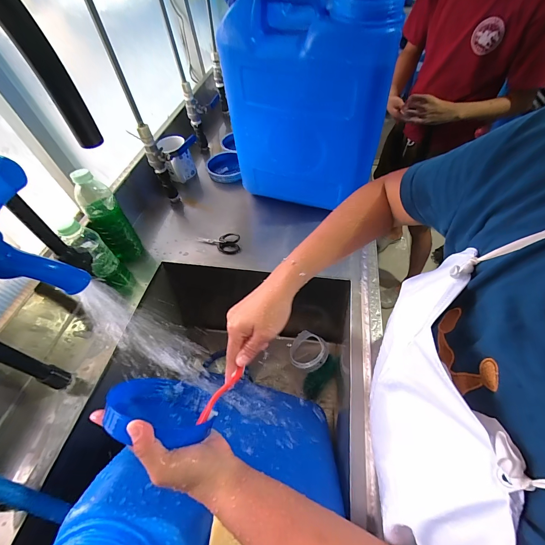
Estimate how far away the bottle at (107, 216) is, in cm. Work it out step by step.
Edges: (77, 169), (133, 262)
Real span ≈ 22.6 cm
Span in the image = sqrt((133 - 77)^2 + (262 - 169)^2) = 109 px
Focal length ≈ 280 px
Distance = focal length * real span / span in the image = 280 * 22.6 / 109 = 58.1 cm
